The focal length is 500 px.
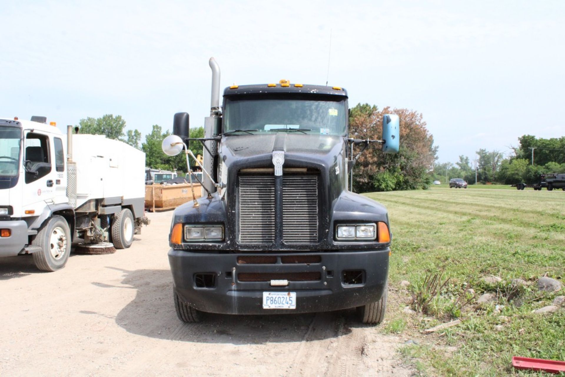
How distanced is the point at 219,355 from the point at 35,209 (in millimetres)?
5416

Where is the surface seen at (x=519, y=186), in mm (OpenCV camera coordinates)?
(26304, -261, 54906)

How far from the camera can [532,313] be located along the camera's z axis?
16.3 feet

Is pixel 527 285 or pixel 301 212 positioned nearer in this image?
pixel 301 212

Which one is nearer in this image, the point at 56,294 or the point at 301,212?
the point at 301,212

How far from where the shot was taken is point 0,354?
4.59 meters

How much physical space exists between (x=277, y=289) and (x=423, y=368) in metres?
1.47

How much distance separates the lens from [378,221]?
4789 mm

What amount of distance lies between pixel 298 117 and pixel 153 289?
336cm

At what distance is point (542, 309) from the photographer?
5082 mm

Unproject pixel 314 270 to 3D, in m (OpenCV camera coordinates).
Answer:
(0.30, 0.78, 4.69)

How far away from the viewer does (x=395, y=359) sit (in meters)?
4.29

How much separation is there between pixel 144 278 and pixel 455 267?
498 cm

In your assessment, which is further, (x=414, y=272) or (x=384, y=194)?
(x=384, y=194)

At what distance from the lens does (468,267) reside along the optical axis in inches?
290

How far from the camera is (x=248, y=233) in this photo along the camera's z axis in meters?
4.79

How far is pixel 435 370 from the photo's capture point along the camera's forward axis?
12.8ft

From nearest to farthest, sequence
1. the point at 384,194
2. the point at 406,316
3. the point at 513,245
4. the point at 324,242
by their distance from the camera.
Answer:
the point at 324,242
the point at 406,316
the point at 513,245
the point at 384,194

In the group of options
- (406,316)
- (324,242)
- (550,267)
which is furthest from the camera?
(550,267)

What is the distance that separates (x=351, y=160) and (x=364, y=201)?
5.20ft

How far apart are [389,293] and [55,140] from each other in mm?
6600

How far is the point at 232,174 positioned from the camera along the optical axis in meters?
4.88

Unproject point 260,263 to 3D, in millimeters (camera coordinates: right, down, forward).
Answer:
(-212, 714, 4734)
